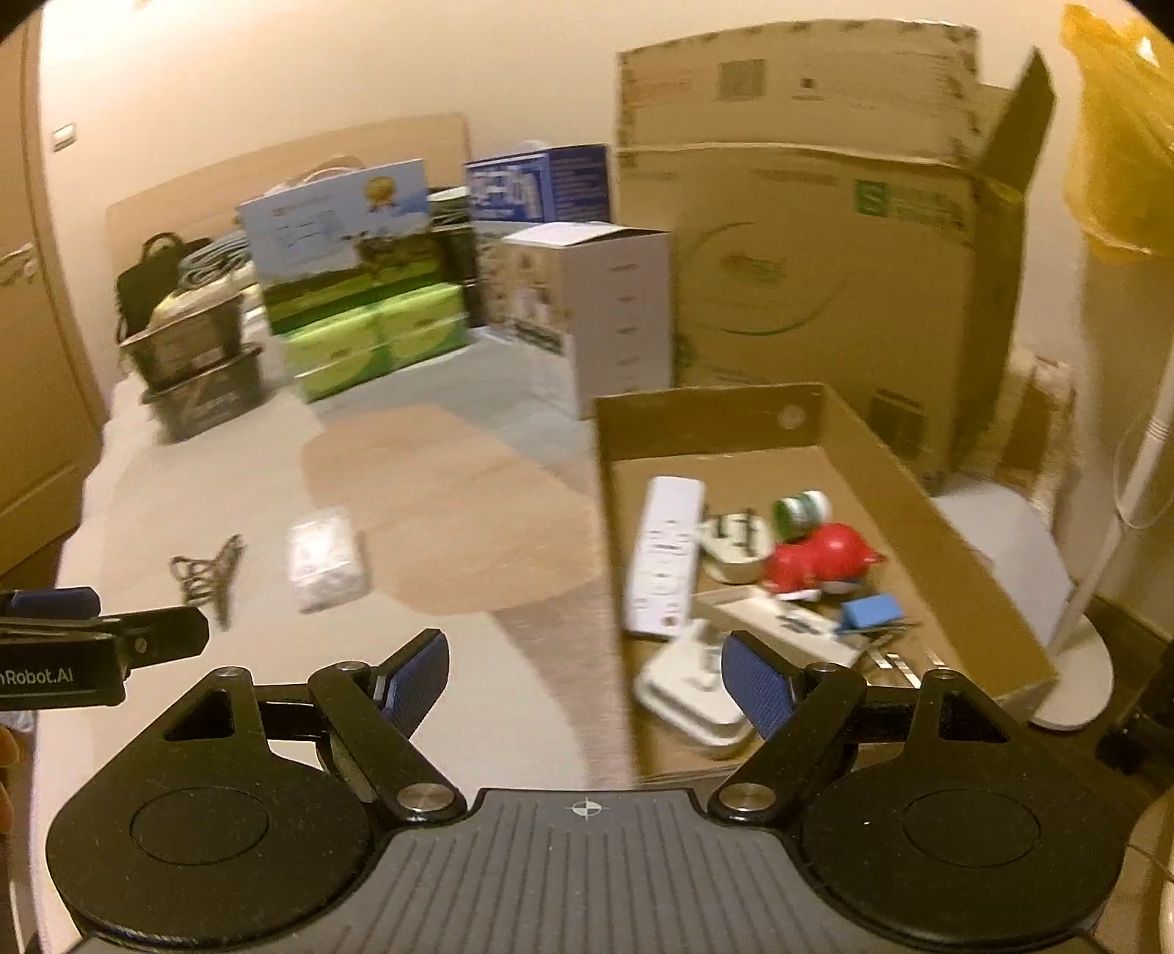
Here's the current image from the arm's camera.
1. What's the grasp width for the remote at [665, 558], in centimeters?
approximately 4.3 centimeters
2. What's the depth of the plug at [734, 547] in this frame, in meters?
approximately 0.350 meters
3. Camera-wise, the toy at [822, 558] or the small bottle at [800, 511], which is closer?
the toy
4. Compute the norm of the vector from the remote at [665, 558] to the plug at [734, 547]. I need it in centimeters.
approximately 4.7 centimeters
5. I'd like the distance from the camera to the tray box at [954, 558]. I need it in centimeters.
approximately 27.6 centimeters
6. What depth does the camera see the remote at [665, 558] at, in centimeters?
approximately 35.4 centimeters
